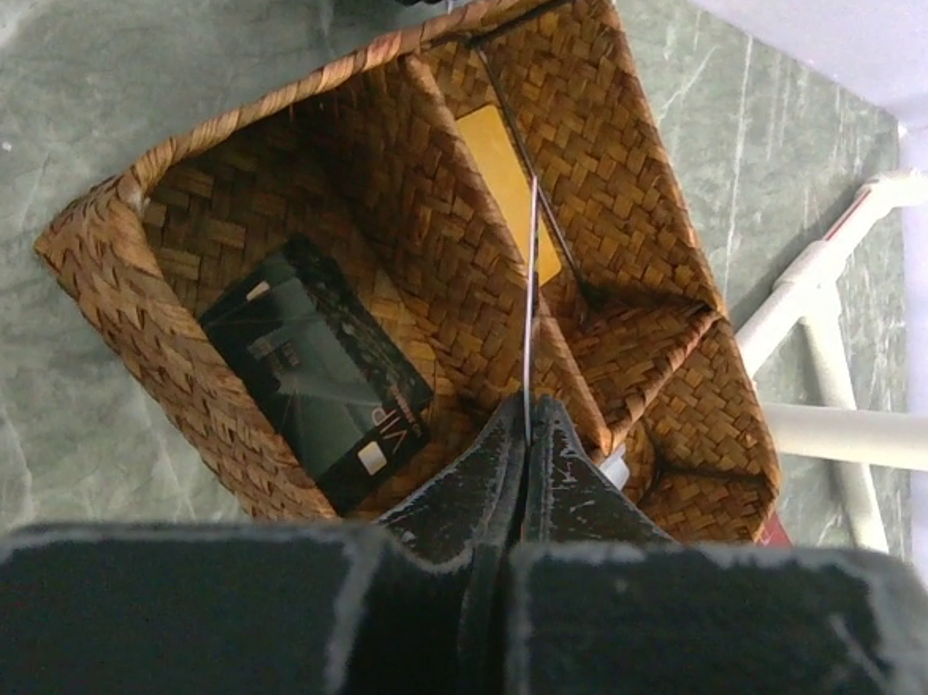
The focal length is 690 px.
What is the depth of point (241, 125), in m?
0.16
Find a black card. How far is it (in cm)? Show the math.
Pixel: (315, 369)
Edge pixels: (251, 274), (397, 469)
Span in the image = sqrt((397 - 251)^2 + (469 - 274)^2) = 244 px
Physical span ≈ 9.2 cm
Depth = focal length * physical span / span in the image = 690 * 9.2 / 244 = 26.0 cm
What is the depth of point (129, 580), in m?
0.03
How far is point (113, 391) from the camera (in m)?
0.20
